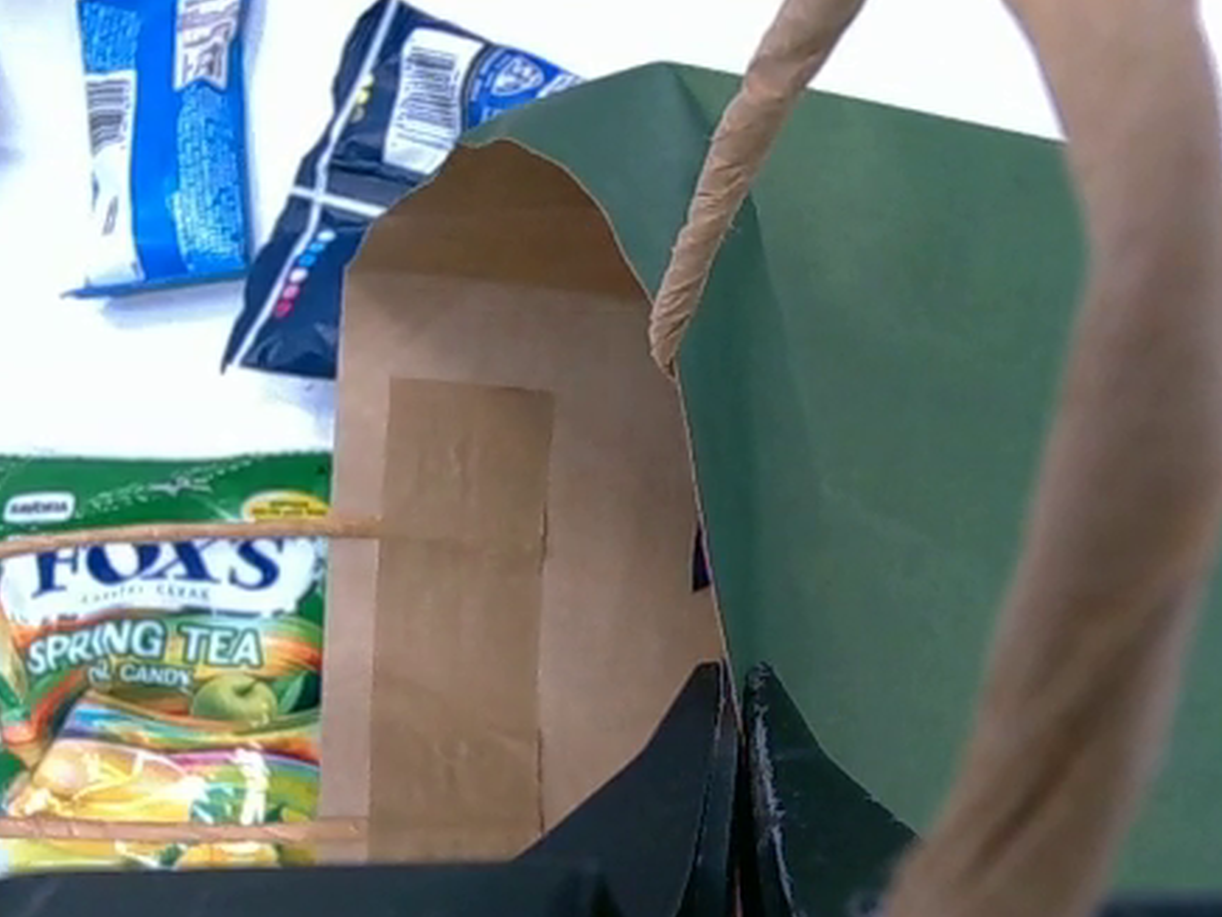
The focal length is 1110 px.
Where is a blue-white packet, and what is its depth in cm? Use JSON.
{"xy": [161, 43], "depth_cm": 39.7}
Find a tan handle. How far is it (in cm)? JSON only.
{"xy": [37, 828], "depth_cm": 30.4}
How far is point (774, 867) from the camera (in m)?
0.080
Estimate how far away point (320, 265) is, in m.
0.356
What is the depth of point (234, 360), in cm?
34.4
